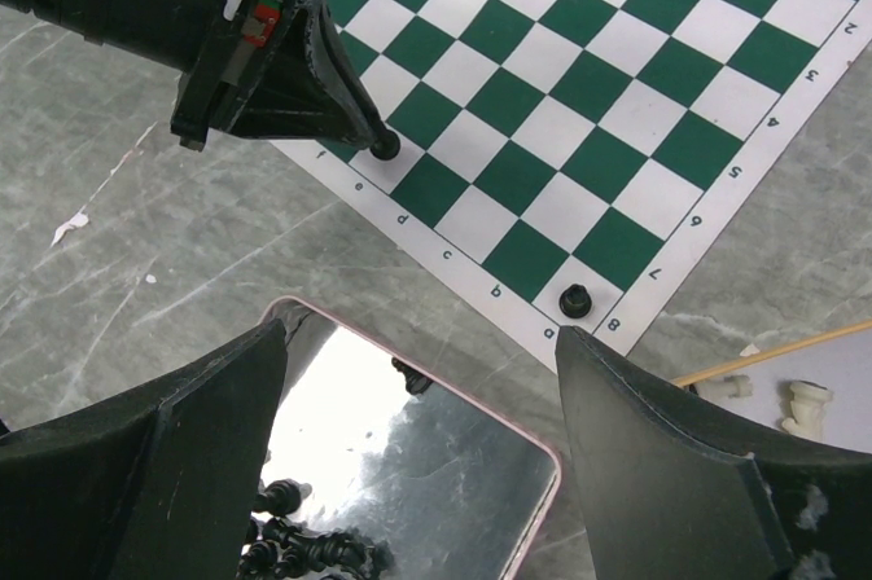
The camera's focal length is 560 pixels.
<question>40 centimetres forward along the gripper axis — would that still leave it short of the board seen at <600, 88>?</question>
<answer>no</answer>
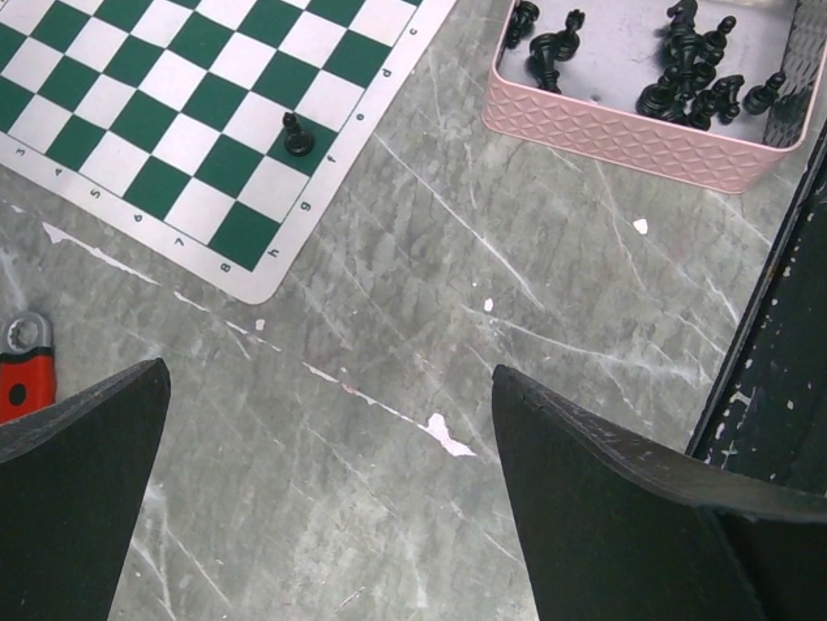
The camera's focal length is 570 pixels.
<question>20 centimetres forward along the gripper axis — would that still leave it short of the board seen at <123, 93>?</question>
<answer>yes</answer>
